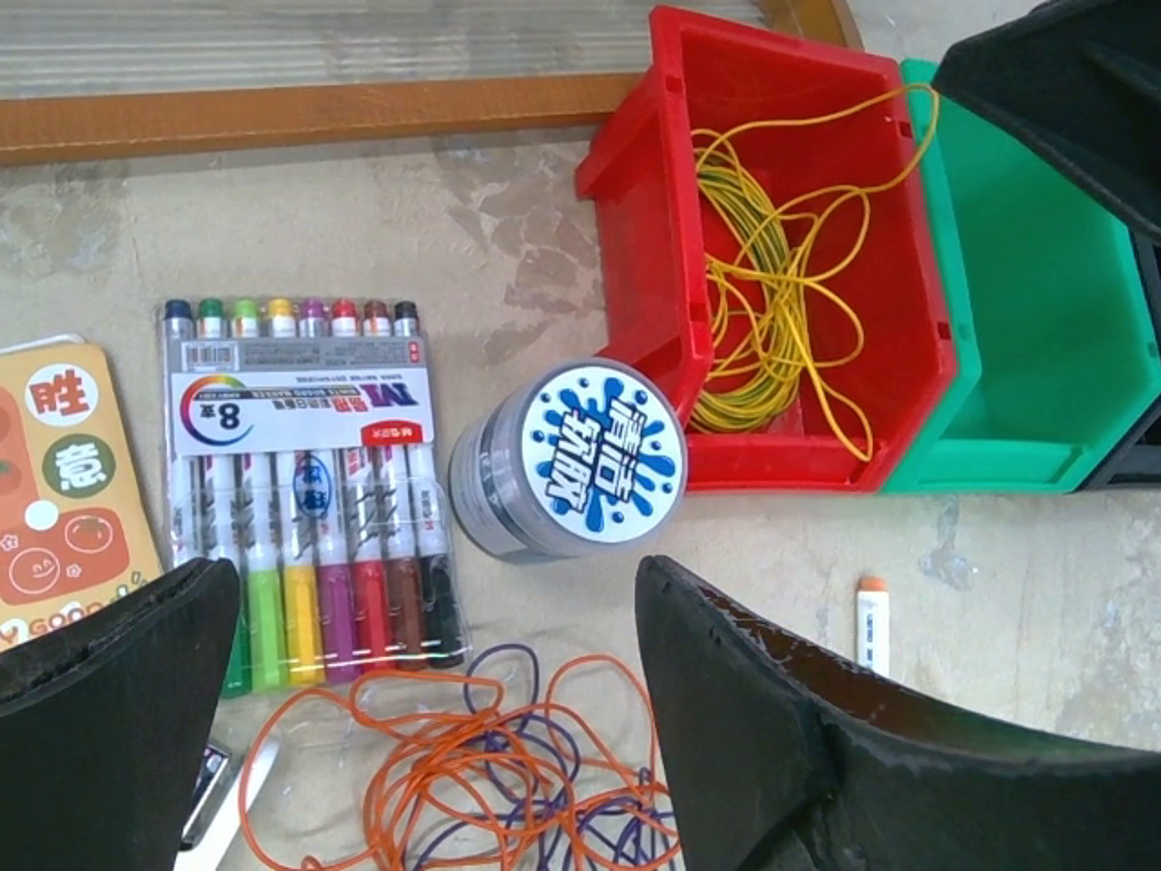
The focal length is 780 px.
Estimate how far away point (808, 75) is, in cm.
32.0
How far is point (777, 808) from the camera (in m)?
0.082
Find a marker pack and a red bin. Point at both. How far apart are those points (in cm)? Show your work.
Marker pack: pixel (300, 416), depth ~ 28.1 cm
Red bin: pixel (737, 73), depth ~ 31.5 cm
Offset across the image ~ 22.0 cm
Depth offset = 31.5 - 28.1 = 3.4 cm
Total distance = sqrt(offset across the image**2 + depth offset**2) = sqrt(22.0**2 + 3.4**2) = 22.3 cm
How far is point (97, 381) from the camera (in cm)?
26.7
